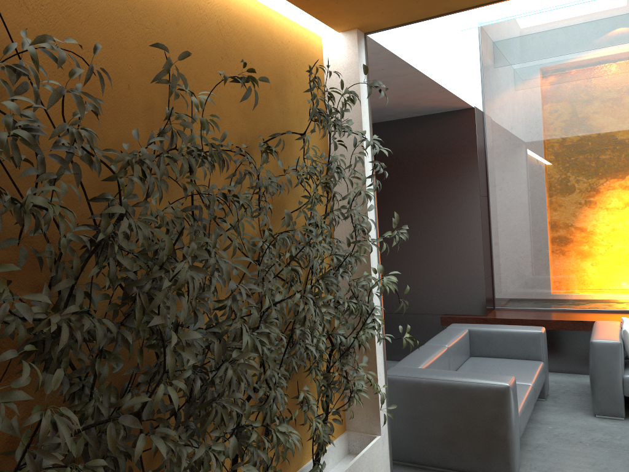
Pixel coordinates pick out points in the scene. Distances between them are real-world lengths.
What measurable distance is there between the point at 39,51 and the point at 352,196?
2098 mm

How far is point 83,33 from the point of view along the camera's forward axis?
195 cm

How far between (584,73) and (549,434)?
3.99 m

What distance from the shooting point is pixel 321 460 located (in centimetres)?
327

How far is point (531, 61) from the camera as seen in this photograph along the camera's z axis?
6.34m

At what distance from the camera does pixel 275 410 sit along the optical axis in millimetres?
2188

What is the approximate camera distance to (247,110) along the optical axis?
2802mm

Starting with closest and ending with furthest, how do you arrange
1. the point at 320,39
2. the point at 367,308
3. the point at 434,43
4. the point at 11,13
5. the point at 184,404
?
the point at 11,13
the point at 184,404
the point at 367,308
the point at 320,39
the point at 434,43

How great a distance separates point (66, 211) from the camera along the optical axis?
60.8 inches

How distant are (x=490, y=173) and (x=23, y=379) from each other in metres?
6.21

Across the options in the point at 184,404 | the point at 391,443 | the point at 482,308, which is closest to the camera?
the point at 184,404

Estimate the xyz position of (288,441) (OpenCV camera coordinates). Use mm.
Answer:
(-109, 859, 2277)

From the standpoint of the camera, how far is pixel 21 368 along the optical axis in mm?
1698

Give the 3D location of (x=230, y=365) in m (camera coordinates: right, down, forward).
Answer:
(-0.27, 0.42, 1.78)

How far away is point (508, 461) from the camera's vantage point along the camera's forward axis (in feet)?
11.7

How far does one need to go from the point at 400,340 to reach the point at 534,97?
3302mm

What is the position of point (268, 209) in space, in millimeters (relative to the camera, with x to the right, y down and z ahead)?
(-228, -131, 2673)

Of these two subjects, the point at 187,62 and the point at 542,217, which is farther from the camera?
the point at 542,217

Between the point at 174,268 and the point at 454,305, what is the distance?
509cm

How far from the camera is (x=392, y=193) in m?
6.75

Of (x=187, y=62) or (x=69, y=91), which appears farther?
(x=187, y=62)

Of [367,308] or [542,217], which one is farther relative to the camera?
[542,217]

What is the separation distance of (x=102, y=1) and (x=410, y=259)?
5183mm
